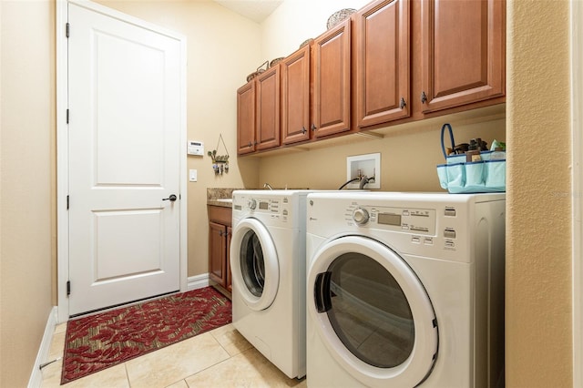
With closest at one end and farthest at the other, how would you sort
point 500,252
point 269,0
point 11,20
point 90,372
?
1. point 500,252
2. point 11,20
3. point 90,372
4. point 269,0

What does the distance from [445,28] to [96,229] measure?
2.58 meters

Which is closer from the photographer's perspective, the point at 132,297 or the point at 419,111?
the point at 419,111

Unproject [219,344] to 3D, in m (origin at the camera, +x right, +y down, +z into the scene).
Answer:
(-0.44, 0.92, 1.59)

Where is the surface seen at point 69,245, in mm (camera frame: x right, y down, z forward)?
(-1636, 380, 1915)

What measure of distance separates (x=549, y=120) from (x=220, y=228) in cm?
216

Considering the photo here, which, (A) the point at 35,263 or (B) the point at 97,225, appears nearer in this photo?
(A) the point at 35,263

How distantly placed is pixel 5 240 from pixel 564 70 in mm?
1596

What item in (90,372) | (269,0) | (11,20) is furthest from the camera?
(269,0)

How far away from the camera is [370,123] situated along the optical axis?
58.9 inches

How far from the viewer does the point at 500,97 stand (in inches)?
41.4

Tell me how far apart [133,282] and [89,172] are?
947 millimetres

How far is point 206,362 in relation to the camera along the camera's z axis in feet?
4.67

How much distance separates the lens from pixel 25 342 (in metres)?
1.10

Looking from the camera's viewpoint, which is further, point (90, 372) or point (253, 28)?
point (253, 28)

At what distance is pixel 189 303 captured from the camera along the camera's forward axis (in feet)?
7.06

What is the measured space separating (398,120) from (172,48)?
2143 mm

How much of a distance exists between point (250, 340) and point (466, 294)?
121cm

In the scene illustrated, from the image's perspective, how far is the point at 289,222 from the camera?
1243mm

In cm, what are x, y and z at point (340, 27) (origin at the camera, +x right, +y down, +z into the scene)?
(31, -104, 163)

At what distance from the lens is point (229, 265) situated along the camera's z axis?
2135mm

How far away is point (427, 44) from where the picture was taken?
1224 millimetres

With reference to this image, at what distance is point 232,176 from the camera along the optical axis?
108 inches
